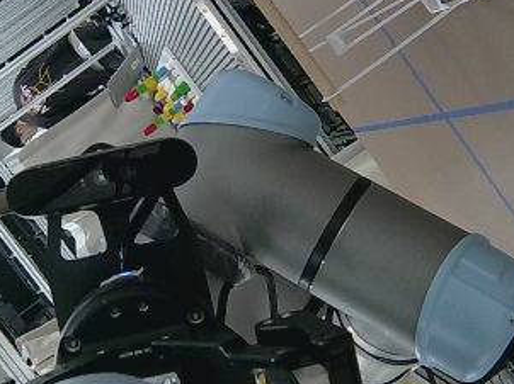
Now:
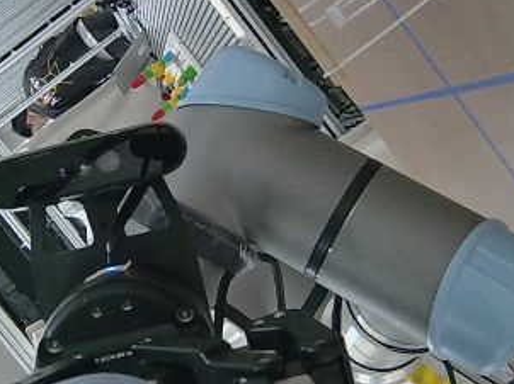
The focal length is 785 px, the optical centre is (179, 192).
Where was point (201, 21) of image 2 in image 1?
[196, 37]
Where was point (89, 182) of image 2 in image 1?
moved
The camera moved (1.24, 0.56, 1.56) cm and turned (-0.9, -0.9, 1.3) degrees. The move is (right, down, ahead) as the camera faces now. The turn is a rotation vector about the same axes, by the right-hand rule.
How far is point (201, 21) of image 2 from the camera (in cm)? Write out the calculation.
In image 1: (196, 37)
Lens distortion: small
Corrected for the turn = (196, 37) rotated by (0.9, 0.9, -1.3) degrees = (205, 24)
Parallax in x = 205 − 201 = 4 px, too small to triangulate
Estimated depth ≈ 226.2 cm
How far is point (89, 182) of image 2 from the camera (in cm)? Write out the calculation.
In image 1: it moved, so can't triangulate
Estimated depth ≈ 33.5 cm
